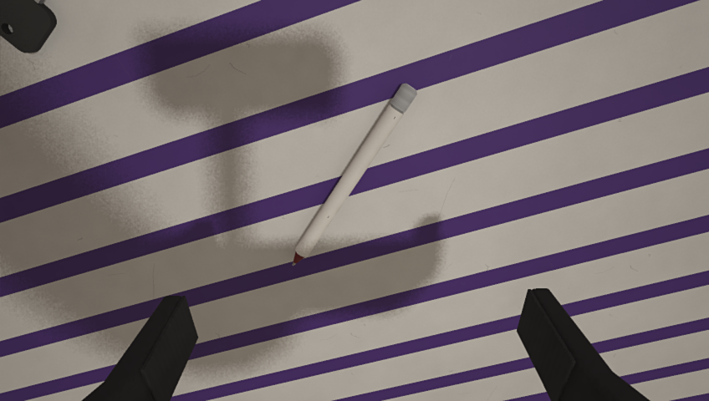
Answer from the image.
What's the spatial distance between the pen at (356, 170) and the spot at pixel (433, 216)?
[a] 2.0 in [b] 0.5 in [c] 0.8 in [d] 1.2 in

a

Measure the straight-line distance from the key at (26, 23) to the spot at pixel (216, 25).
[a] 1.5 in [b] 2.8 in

b

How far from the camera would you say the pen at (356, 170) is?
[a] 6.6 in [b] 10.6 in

a

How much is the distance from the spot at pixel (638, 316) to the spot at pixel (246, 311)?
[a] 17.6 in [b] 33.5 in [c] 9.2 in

c

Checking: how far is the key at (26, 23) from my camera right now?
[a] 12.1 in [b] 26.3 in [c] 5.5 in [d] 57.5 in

c

